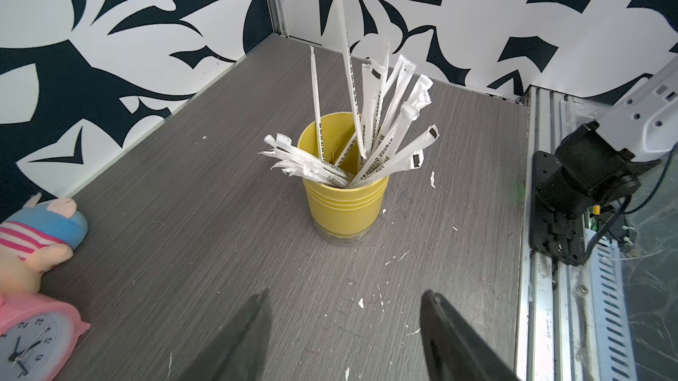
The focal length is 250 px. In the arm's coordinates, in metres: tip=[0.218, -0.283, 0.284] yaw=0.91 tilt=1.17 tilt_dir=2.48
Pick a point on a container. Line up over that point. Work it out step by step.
Container: at (345, 209)
Spot straight below the gripper: (345, 365)
Error right in the picture ≈ 0.003 m
Error up in the picture ≈ 0.131 m
Picture right, in the arm's axes = (cos(yaw), sin(yaw)) = (cos(0.91), sin(0.91)) = (0.614, 0.790)
Picture up, in the arm's axes = (-sin(yaw), cos(yaw)) = (-0.790, 0.614)
Move = error right * picture right + error up * picture up = 0.003 * (0.614, 0.790) + 0.131 * (-0.790, 0.614) = (-0.102, 0.083) m
New position = tip + move = (0.218, -0.283) + (-0.102, 0.083) = (0.116, -0.200) m
Distance to move = sqrt((-0.102)^2 + 0.083^2) = 0.132 m
Already lined up (within 0.02 m)? 0.132 >= 0.02, so no
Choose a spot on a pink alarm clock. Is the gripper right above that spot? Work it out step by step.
Pink alarm clock: at (41, 335)
Spot straight below the gripper: (345, 365)
Error right in the picture ≈ -0.338 m
Error up in the picture ≈ 0.024 m
Picture right, in the arm's axes = (cos(yaw), sin(yaw)) = (cos(0.91), sin(0.91)) = (0.614, 0.790)
Picture up, in the arm's axes = (-sin(yaw), cos(yaw)) = (-0.790, 0.614)
Move = error right * picture right + error up * picture up = -0.338 * (0.614, 0.790) + 0.024 * (-0.790, 0.614) = (-0.226, -0.252) m
New position = tip + move = (0.218, -0.283) + (-0.226, -0.252) = (-0.008, -0.535) m
Distance to move = sqrt((-0.226)^2 + (-0.252)^2) = 0.338 m
Lined up (within 0.02 m)? 0.338 >= 0.02, so no
